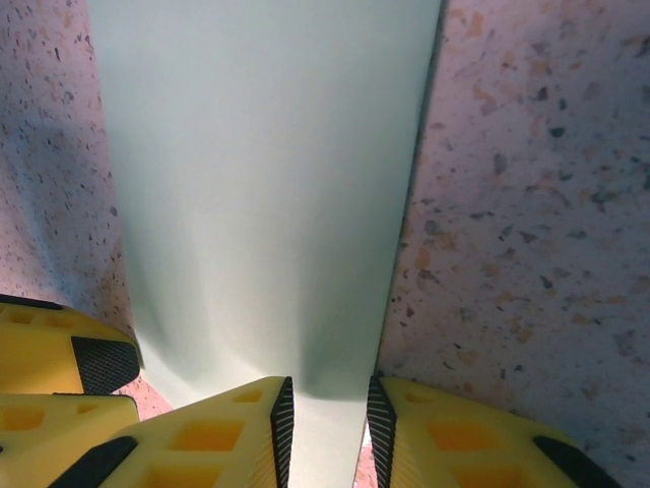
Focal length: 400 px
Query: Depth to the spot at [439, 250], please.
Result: It's 7.3 cm away.
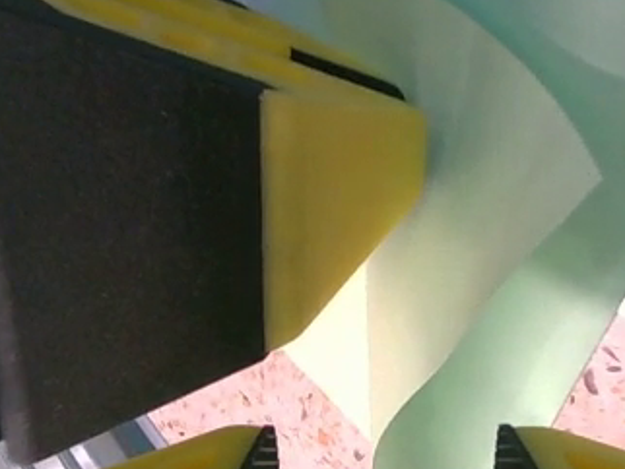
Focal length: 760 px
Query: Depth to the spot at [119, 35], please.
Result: It's 8.1 cm away.
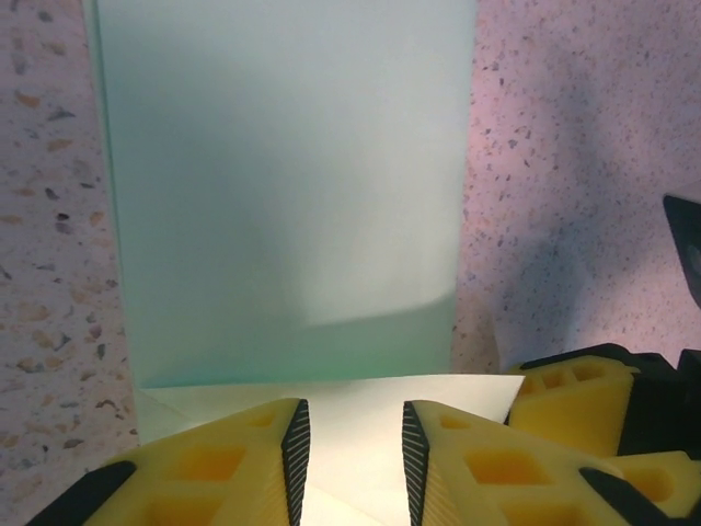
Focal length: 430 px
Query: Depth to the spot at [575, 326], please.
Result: It's 20.5 cm away.
